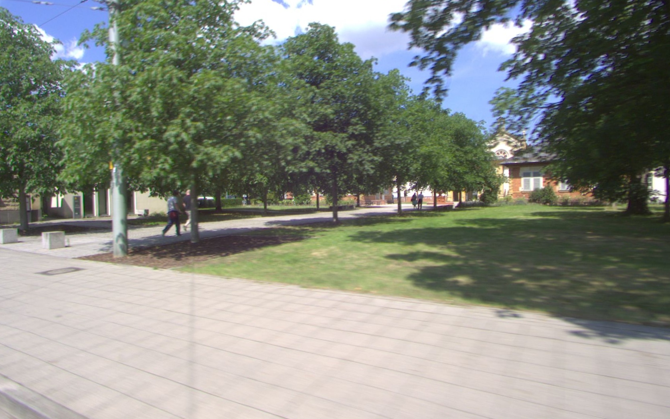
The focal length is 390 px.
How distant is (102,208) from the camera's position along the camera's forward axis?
1096 inches

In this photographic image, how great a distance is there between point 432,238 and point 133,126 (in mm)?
8311

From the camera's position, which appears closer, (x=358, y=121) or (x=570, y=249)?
(x=570, y=249)

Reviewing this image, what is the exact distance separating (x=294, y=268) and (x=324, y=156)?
975cm

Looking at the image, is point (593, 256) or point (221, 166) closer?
point (593, 256)

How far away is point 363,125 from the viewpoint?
17.5m

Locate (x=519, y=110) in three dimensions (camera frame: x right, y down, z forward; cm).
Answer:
(601, -311, 1295)

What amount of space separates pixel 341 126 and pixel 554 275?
1200 cm

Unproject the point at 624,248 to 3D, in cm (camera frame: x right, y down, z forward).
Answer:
(642, 82, 895)

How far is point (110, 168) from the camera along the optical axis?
10463mm

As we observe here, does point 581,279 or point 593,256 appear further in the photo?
point 593,256

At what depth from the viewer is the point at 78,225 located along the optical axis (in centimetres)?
2084

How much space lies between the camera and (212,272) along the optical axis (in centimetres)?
721

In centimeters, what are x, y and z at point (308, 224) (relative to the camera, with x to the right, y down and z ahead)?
(-139, 73, 2049)

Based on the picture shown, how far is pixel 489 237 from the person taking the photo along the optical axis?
457 inches

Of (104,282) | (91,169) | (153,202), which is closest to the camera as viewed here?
(104,282)

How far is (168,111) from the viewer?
1003cm

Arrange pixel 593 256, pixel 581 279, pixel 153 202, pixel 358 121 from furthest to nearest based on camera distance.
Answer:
pixel 153 202 > pixel 358 121 > pixel 593 256 > pixel 581 279

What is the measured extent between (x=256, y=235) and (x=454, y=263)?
887 cm

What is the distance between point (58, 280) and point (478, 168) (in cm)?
3791

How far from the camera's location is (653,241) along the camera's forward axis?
1010 cm

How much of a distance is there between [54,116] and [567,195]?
152 feet

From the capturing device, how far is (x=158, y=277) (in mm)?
6985
